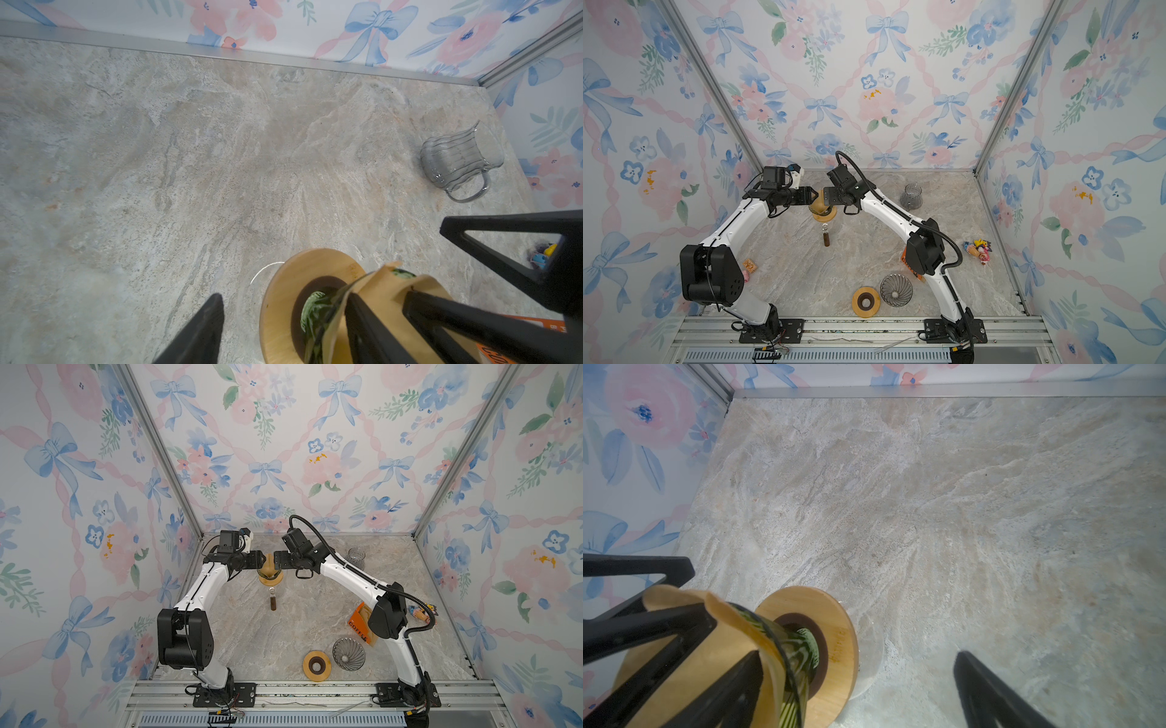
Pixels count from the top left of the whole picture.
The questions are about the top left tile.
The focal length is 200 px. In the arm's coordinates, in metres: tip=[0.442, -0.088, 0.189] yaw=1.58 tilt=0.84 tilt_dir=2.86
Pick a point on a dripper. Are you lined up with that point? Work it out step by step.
Dripper: pixel (282, 309)
Spot straight below the gripper: (241, 277)
Error right in the picture ≈ 0.017 m
Error up in the picture ≈ -0.013 m
Picture right, in the arm's axes = (cos(yaw), sin(yaw)) = (cos(1.58), sin(1.58)) = (-0.009, 1.000)
Picture up, in the arm's axes = (-sin(yaw), cos(yaw)) = (-1.000, -0.009)
Move = error right × picture right + error up × picture up = 0.017 × (-0.009, 1.000) + (-0.013) × (-1.000, -0.009) = (0.013, 0.017) m
New position = tip + move = (0.442, -0.088) + (0.013, 0.017) = (0.455, -0.071) m
Length of the move = √(0.013² + 0.017²) = 0.021 m
Lined up (within 0.02 m)? 0.021 ≥ 0.02, so no
